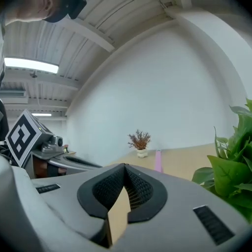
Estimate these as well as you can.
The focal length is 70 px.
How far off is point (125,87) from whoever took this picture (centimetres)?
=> 116
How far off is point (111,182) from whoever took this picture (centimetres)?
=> 8
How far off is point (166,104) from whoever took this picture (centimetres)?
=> 80
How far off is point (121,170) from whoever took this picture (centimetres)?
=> 10
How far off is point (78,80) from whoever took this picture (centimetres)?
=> 228
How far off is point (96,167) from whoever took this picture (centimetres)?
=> 13
